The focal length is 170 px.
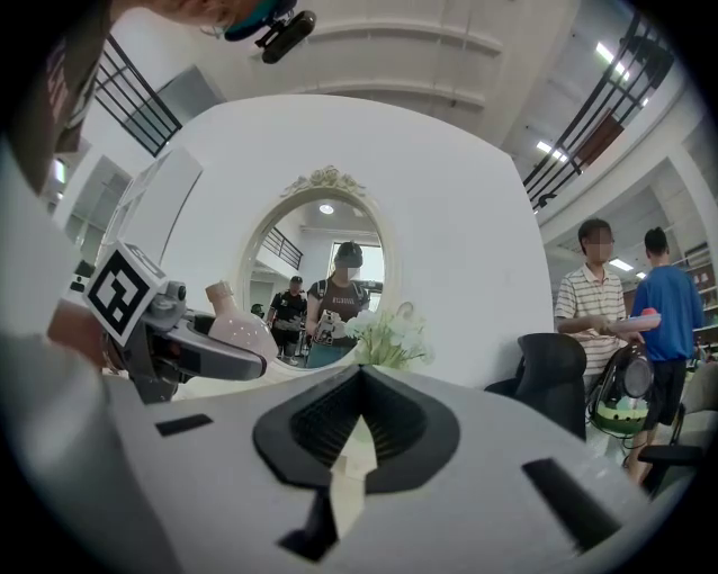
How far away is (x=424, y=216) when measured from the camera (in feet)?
1.632

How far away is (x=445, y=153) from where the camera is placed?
574mm

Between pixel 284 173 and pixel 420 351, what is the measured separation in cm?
74.5

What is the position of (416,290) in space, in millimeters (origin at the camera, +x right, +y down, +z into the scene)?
(161, 11, 457)

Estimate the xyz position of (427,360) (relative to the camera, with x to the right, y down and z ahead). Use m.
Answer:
(0.132, 0.145, 0.304)

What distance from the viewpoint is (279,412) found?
5.5 cm

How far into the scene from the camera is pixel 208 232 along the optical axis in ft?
1.754

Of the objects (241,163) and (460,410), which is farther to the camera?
(241,163)

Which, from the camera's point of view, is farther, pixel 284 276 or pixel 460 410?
pixel 284 276

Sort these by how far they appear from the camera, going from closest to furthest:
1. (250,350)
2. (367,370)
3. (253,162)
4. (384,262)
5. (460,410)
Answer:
(460,410)
(367,370)
(250,350)
(384,262)
(253,162)

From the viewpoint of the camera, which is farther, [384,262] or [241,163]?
[241,163]

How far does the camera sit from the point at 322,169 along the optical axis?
0.536 meters

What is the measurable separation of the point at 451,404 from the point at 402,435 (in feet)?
0.096

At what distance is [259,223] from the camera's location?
1.711ft

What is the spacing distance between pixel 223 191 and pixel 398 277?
2.683ft

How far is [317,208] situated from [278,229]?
15.6 cm

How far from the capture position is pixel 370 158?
0.556 meters

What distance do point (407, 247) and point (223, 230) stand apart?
2.203ft

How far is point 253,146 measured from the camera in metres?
0.628

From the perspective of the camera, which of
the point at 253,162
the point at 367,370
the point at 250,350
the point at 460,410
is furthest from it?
the point at 253,162

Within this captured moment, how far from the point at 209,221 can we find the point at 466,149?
1203mm

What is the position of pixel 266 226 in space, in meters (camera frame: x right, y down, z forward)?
(-0.330, -0.212, 0.540)

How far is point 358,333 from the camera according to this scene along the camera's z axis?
33.3cm
